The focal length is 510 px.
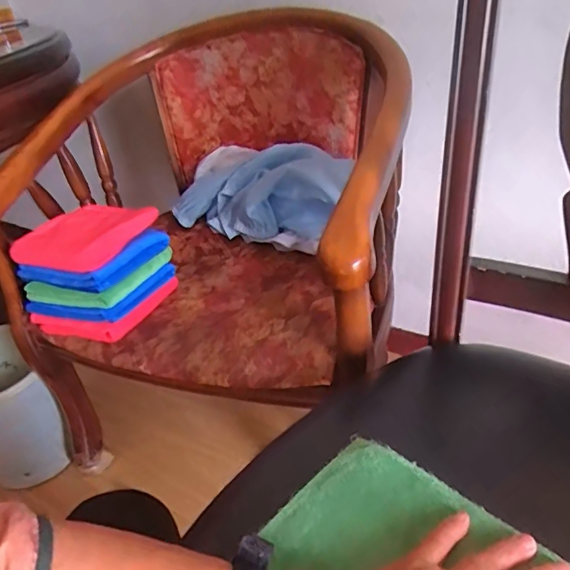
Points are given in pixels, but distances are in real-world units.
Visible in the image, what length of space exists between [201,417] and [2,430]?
0.431 meters

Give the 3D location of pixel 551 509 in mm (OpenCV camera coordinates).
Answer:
(328, 276, 630)

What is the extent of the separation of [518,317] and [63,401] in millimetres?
946

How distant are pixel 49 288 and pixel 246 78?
0.522 metres

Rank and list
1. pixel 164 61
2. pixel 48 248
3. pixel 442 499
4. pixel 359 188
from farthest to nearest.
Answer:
pixel 164 61 > pixel 48 248 > pixel 359 188 > pixel 442 499

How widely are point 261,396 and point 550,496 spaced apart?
1.252ft

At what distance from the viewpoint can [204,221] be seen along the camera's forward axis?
1.065 metres

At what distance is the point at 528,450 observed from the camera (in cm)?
64.4

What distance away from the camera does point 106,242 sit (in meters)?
0.772

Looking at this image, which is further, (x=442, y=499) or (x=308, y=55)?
(x=308, y=55)

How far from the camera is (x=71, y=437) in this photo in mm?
1111

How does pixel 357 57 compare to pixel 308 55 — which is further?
pixel 308 55

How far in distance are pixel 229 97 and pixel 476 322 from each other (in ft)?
2.250

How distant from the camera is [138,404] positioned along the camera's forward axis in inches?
48.82

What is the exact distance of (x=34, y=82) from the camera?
95.2 centimetres

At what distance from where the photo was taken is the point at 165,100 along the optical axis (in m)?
1.008

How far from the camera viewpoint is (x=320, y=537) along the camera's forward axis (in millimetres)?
381

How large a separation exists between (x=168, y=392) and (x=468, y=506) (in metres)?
0.955

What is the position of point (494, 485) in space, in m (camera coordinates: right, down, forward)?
(0.275, 0.264, 0.673)

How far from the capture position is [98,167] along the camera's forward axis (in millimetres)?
1011

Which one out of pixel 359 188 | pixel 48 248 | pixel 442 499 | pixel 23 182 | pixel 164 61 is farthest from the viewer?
pixel 164 61

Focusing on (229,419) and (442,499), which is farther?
(229,419)

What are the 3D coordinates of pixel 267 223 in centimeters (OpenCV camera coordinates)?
(-3.1, -11.0, 91.5)
